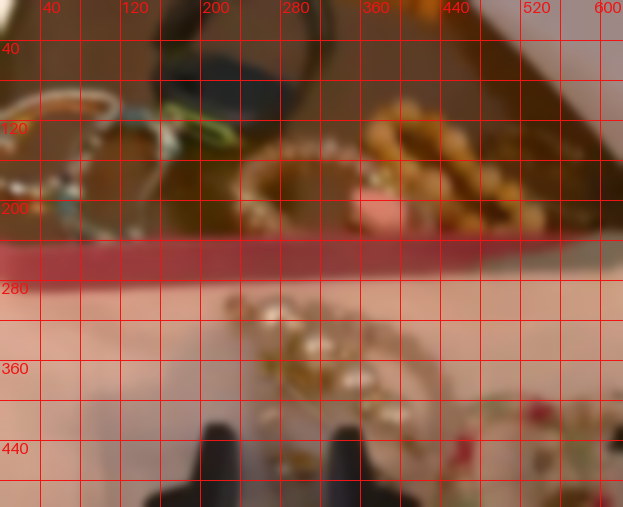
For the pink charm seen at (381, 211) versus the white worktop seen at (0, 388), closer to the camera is the white worktop.
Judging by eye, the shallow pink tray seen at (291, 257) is 16.1 cm from the camera.
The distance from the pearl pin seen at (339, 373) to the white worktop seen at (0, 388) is 8.3 cm.
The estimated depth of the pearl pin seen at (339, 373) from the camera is 14.4 cm.
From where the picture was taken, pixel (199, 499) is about 8.7 cm away.
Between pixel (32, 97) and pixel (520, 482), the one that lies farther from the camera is pixel (32, 97).
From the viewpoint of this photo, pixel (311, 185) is 19.7 cm away.
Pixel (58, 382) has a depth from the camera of 13.0 cm.
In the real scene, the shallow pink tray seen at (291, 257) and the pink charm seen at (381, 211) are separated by 4.2 cm, point to point.
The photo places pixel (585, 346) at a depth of 17.7 cm.
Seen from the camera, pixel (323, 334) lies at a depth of 15.0 cm.
